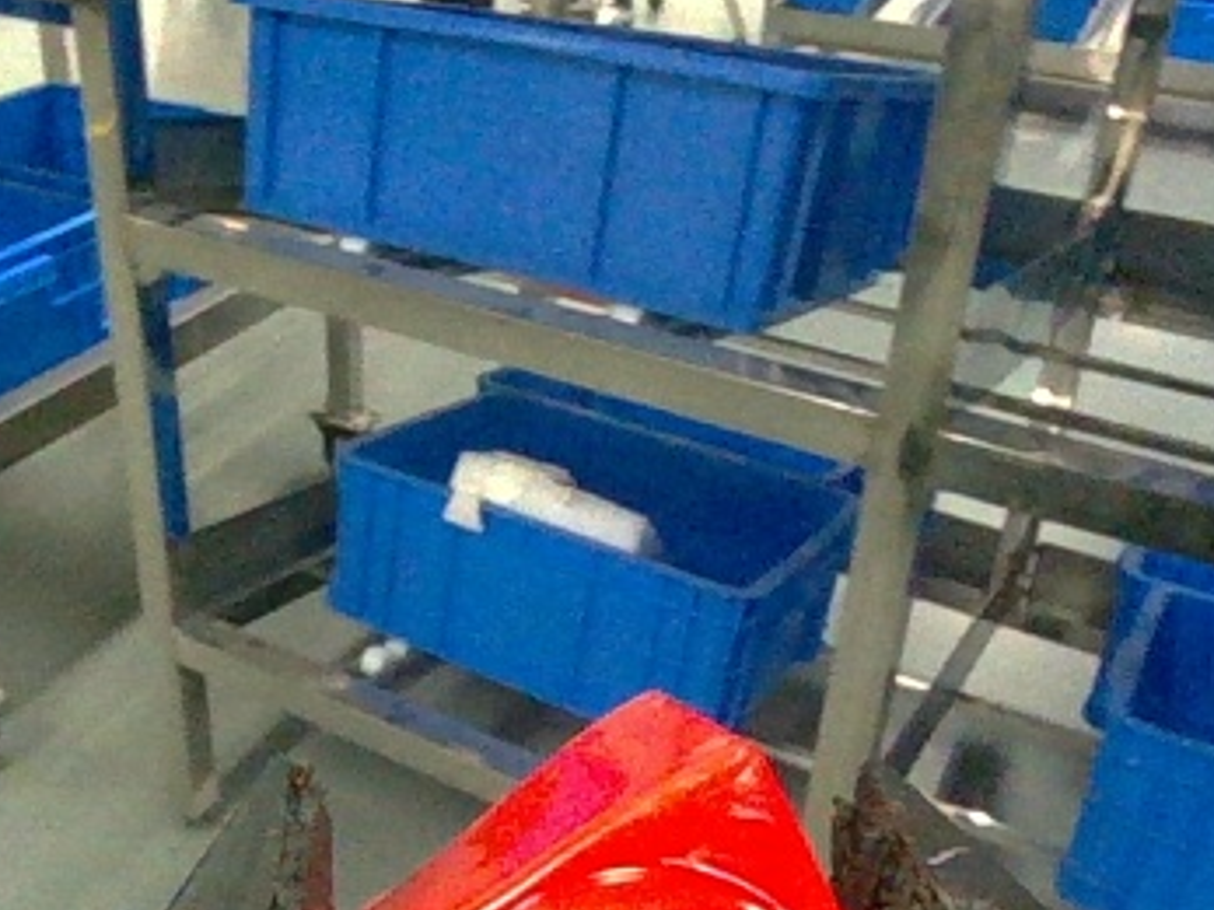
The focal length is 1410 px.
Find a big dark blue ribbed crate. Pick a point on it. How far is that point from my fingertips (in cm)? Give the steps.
Where the fingertips would meet: pixel (591, 819), depth ≈ 10.1 cm
Big dark blue ribbed crate: pixel (732, 187), depth ≈ 91.8 cm
Ahead = object depth - fingertip depth = 91.8 - 10.1 = 81.7 cm
Right of the fingertips ≈ 16.5 cm
Down from the fingertips ≈ -22.9 cm
Distance = √(ahead² + right² + down²) = √(81.7² + 16.5² + (-22.9)²) = 86.4 cm
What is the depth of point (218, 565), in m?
1.416
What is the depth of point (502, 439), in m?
1.552
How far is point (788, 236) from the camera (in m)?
0.929
